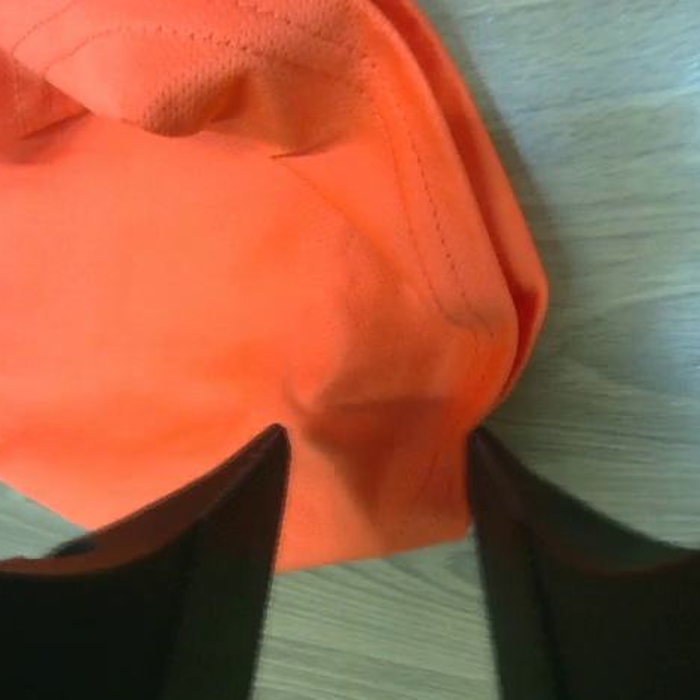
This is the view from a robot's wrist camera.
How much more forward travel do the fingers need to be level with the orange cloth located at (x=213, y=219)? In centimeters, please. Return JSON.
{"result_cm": 5.2}

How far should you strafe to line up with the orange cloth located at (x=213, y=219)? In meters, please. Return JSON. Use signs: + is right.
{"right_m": -0.044}

